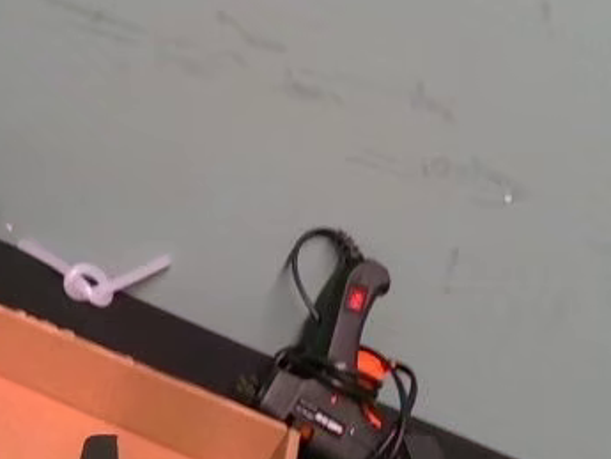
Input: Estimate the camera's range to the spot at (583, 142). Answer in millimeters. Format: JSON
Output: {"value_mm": 357}
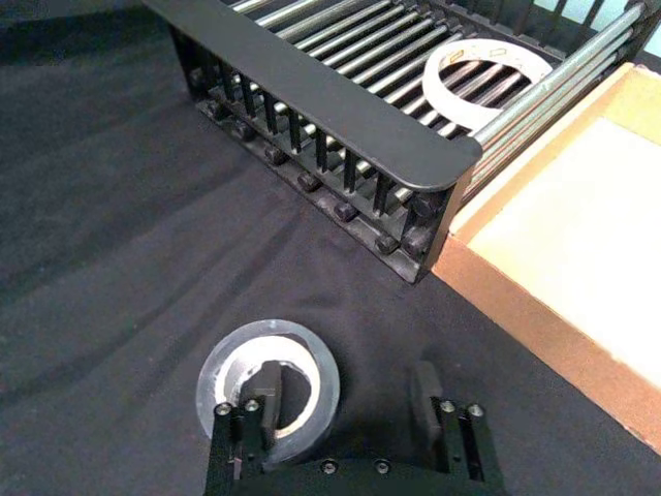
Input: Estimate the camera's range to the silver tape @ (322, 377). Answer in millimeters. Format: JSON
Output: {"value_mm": 173}
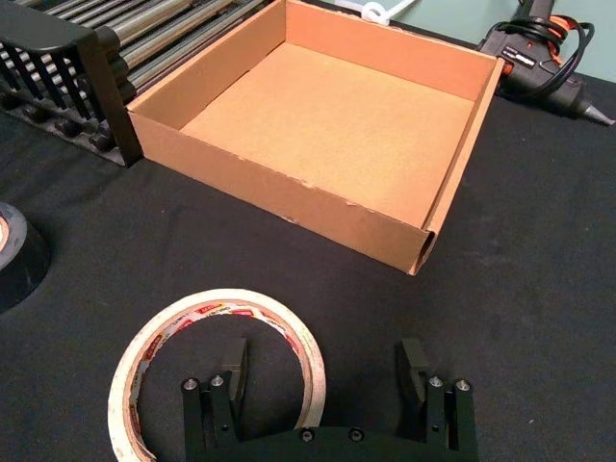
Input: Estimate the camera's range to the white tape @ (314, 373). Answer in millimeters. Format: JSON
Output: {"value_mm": 171}
